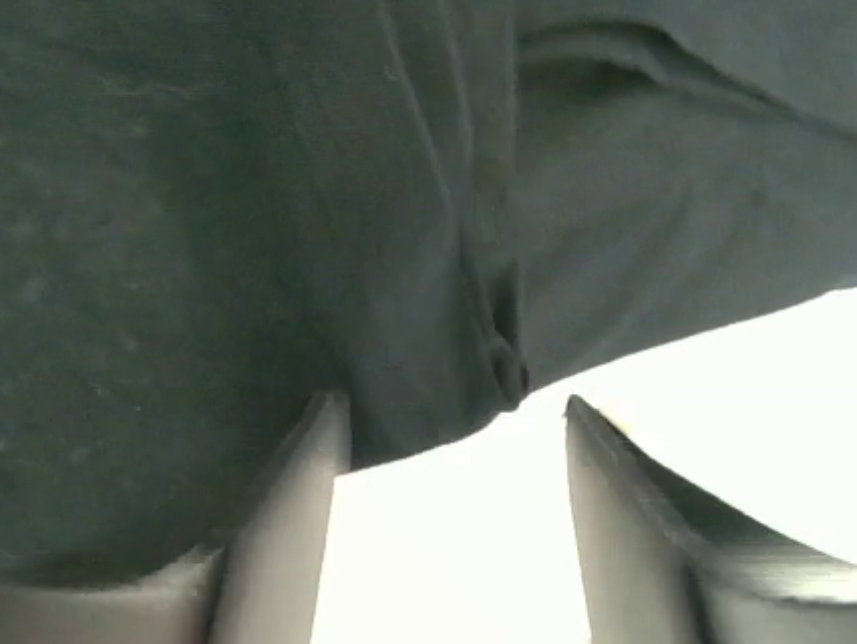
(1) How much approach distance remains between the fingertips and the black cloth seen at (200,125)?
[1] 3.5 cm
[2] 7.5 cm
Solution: [1]
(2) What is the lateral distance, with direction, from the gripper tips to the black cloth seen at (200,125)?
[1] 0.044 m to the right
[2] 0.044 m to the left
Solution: [2]
